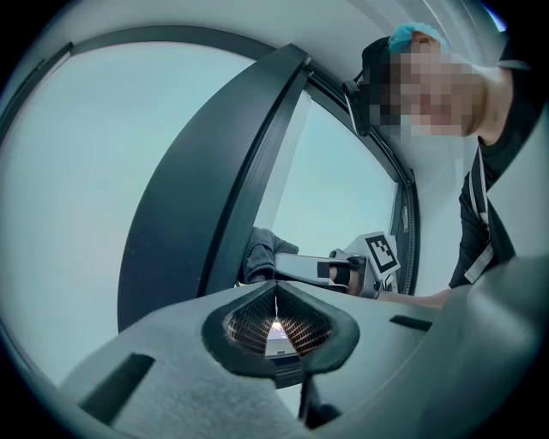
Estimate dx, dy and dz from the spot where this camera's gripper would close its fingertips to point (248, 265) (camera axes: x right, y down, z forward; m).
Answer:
(-0.035, -0.002, 0.026)

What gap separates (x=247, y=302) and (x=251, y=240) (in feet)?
0.268

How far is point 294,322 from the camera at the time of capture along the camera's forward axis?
79 mm

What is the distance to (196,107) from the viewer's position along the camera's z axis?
0.806 ft

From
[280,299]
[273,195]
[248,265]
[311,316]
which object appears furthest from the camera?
[273,195]

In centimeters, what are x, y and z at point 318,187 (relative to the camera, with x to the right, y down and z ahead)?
(14.7, -10.2, 39.8)

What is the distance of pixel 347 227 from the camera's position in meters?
0.450

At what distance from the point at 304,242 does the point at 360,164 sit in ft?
1.408

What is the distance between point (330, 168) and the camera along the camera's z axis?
415 mm

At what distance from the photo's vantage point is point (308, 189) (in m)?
0.384

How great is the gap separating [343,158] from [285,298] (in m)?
0.526

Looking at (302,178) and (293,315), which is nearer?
(293,315)

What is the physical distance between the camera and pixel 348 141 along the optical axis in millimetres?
446

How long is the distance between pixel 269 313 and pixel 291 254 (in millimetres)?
76

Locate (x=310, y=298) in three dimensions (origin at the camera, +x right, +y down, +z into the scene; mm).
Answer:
(24, 51, 73)

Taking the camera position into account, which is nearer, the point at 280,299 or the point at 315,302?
the point at 315,302

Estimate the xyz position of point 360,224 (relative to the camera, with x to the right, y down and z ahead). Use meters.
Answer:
(0.363, 0.022, 0.477)

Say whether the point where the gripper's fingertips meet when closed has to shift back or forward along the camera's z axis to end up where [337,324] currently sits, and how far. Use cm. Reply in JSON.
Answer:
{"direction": "back", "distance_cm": 6.2}

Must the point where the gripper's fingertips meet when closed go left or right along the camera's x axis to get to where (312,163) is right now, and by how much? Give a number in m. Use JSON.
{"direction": "right", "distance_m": 0.119}

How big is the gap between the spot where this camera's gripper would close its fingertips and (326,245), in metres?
0.353

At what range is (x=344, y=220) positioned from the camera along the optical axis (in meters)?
0.442

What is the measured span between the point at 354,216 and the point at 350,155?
0.249 meters

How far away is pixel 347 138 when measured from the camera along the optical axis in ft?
1.455

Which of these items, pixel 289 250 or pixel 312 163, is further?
pixel 312 163

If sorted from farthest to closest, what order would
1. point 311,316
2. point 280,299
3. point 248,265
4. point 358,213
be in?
point 358,213 > point 248,265 > point 280,299 > point 311,316

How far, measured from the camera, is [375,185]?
0.513 meters

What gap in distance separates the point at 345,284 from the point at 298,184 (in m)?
0.295
